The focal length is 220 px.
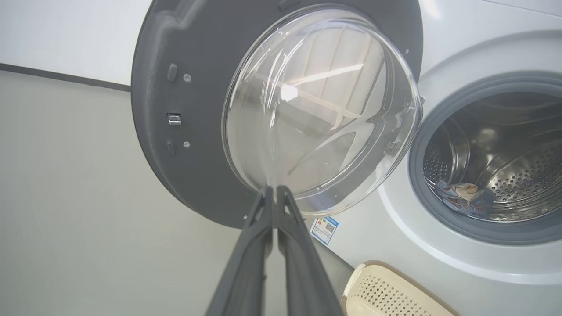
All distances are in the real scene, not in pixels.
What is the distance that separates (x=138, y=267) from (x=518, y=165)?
41.25 inches

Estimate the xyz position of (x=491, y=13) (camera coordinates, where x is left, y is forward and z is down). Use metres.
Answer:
(-0.328, 0.314, -0.215)

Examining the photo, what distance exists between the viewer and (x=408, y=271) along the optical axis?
1.709 ft

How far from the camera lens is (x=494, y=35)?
321 mm

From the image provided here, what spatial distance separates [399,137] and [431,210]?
0.287 metres

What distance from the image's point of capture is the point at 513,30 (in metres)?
0.306

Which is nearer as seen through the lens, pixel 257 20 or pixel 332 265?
pixel 257 20

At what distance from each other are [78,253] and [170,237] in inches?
7.94

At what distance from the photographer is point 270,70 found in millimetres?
205

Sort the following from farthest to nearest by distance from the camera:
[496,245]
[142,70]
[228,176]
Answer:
[496,245], [228,176], [142,70]

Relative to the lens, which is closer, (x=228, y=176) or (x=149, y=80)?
(x=149, y=80)

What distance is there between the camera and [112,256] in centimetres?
49.9

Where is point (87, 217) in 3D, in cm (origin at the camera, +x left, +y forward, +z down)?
(52.9, 56.4, 18.0)

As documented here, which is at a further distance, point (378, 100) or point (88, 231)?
point (88, 231)

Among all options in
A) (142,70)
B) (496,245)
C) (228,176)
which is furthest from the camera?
(496,245)

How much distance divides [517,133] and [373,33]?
25.79 inches

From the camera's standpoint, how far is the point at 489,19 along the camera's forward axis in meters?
0.317

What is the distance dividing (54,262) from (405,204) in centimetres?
81.4

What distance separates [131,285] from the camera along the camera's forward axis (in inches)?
18.15

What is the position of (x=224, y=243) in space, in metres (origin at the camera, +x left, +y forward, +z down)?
(0.165, 0.616, 0.265)

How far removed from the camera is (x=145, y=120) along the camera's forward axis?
0.690 feet

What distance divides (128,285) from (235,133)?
0.483 metres

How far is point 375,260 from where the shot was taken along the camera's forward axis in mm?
566
